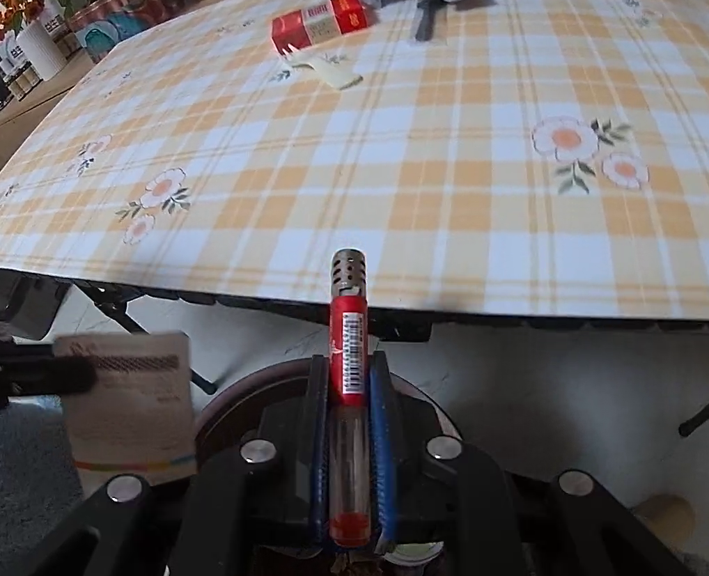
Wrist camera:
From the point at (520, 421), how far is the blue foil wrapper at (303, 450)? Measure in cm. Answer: No blue foil wrapper in view, so I can't say.
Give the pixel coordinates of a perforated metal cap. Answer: (349, 273)
